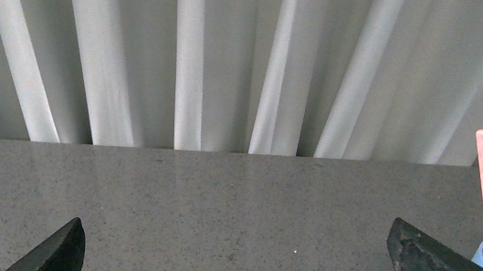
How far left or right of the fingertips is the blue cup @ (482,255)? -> Measured sideways from the fingers, the position of the blue cup @ (482,255) is 25.8 centimeters right.
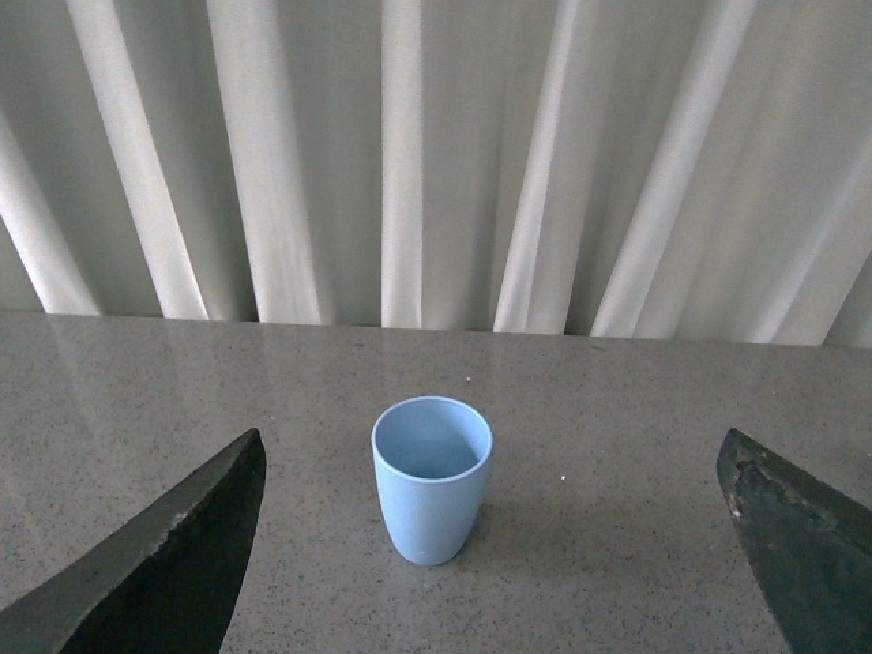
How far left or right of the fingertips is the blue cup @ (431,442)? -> Measured sideways from the fingers, the position of the blue cup @ (431,442) is 1.2 centimeters left.
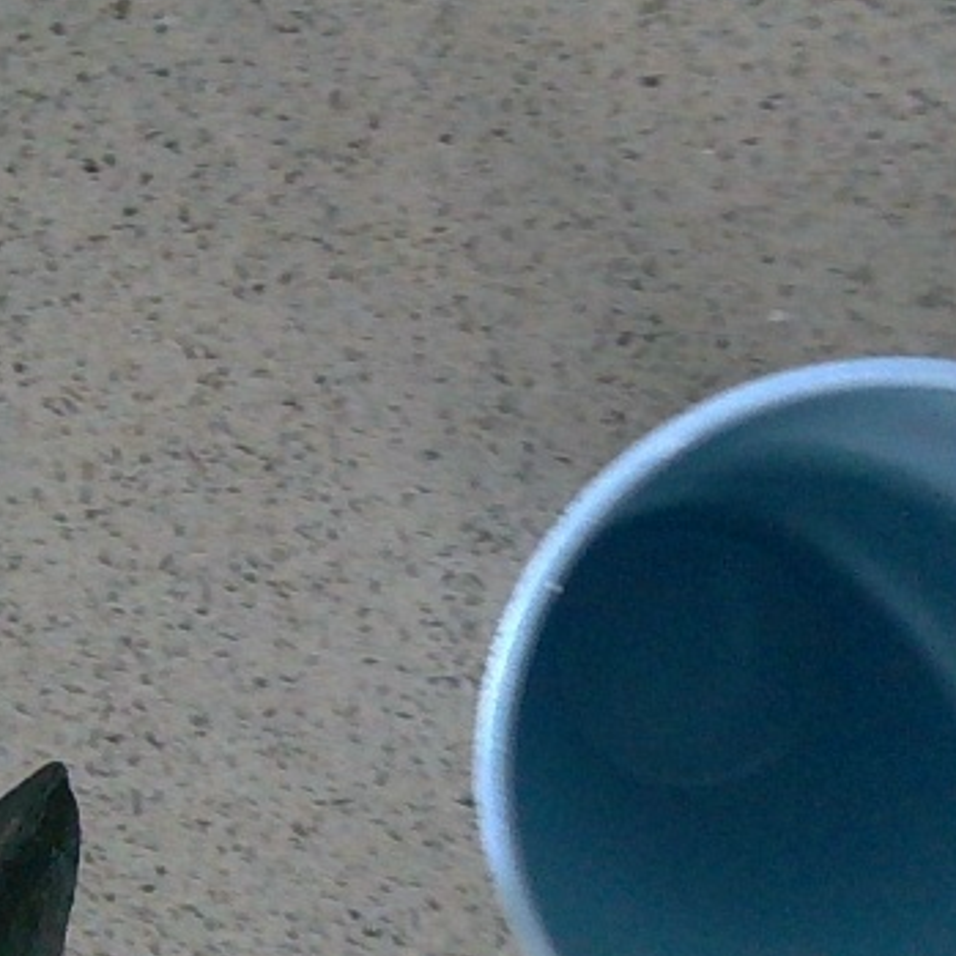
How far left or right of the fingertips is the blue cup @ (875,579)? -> Measured sideways from the fingers, the position of the blue cup @ (875,579) is 6.9 centimeters right.
